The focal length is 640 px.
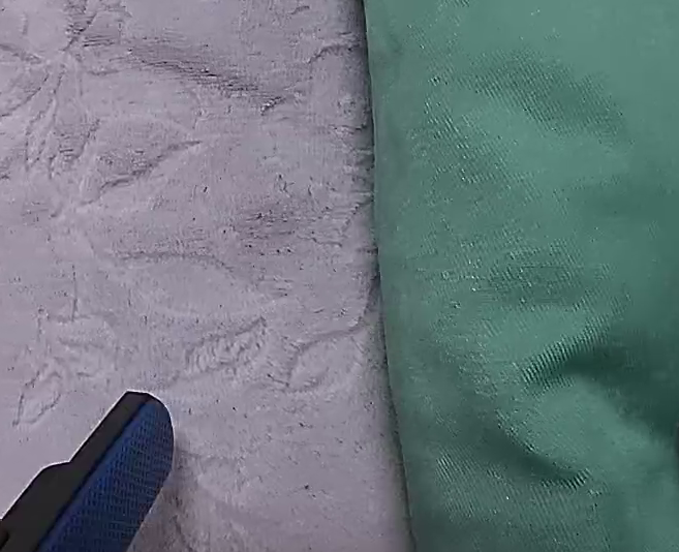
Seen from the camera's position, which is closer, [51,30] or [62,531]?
[62,531]

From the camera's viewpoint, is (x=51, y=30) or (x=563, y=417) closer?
(x=563, y=417)

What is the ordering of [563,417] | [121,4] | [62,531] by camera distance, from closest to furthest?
[62,531] → [563,417] → [121,4]

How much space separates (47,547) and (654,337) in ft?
0.352

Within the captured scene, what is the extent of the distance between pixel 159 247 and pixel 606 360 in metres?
0.101

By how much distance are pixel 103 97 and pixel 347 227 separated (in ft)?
0.237

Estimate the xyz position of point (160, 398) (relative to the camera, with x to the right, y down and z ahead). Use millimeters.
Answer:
(-41, 28, 140)

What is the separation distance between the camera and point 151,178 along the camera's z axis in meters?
0.151

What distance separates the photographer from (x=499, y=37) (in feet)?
0.368

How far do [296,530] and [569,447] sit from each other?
0.217 feet

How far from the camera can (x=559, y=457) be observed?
0.329ft

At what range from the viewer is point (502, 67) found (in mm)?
113

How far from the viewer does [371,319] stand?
146 mm

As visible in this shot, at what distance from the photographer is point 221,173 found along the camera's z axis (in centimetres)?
15.2

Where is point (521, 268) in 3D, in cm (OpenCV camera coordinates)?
(3.2, -0.1, 10.8)

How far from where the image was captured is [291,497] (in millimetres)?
137

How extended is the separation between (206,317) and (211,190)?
0.100 ft

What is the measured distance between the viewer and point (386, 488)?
5.44 inches

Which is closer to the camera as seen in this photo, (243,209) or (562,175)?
(562,175)

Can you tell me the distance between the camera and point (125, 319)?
0.472 ft

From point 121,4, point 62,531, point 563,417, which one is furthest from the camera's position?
point 121,4

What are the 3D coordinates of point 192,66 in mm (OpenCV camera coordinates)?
(-39, -53, 156)

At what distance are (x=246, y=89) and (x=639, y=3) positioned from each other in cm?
9.6
